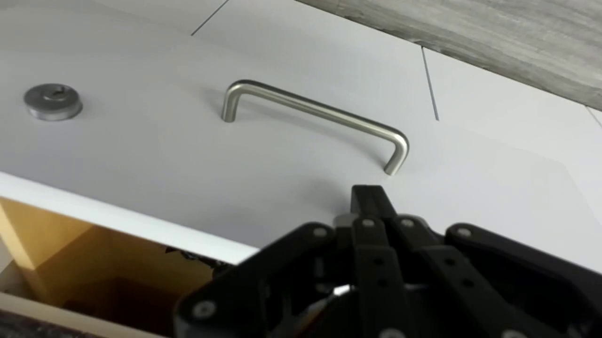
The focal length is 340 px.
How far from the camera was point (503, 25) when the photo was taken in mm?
826

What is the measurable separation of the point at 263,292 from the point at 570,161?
0.723 metres

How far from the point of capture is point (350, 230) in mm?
126

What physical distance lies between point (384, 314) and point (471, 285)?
2.8cm

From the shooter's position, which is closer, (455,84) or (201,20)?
(201,20)

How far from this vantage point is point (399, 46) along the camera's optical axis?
793 mm

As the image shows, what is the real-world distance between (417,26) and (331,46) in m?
0.316

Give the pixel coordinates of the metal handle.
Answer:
(320, 110)

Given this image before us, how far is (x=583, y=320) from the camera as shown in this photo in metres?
0.089

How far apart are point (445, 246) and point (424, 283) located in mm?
14

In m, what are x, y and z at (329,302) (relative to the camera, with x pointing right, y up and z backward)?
(0.007, -0.035, -0.092)

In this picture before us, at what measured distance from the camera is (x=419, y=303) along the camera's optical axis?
0.089 m

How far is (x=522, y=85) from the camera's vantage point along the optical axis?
0.851 m

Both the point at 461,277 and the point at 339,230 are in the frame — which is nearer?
the point at 461,277

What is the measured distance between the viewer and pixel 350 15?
0.861 metres

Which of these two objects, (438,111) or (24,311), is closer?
(24,311)

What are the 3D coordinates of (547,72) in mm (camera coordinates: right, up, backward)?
(623, 248, -885)

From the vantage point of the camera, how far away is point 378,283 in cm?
8.8
